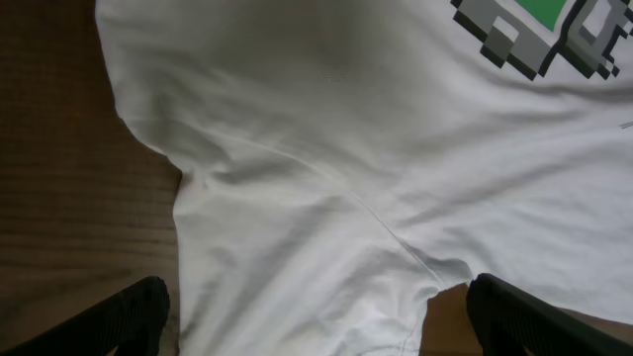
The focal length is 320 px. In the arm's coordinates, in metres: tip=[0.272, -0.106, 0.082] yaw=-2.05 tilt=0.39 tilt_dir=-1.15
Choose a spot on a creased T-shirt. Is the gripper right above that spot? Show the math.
Creased T-shirt: pixel (392, 133)
Going straight down, the gripper lands at: (277, 212)
Gap right in the picture ~ 0.068 m
Gap up in the picture ~ 0.044 m
Picture right, in the arm's axes = (cos(yaw), sin(yaw)) = (cos(-2.05), sin(-2.05)) = (-0.461, -0.887)
Picture up, in the arm's axes = (-sin(yaw), cos(yaw)) = (0.887, -0.461)
Move = gap right * picture right + gap up * picture up = 0.068 * (-0.461, -0.887) + 0.044 * (0.887, -0.461) = (0.008, -0.081) m
Target = tip + move = (0.272, -0.106) + (0.008, -0.081) = (0.280, -0.187) m
Distance to move = sqrt(0.008**2 + (-0.081)**2) = 0.081 m
Lined up (within 0.02 m)? 0.081 >= 0.02, so no
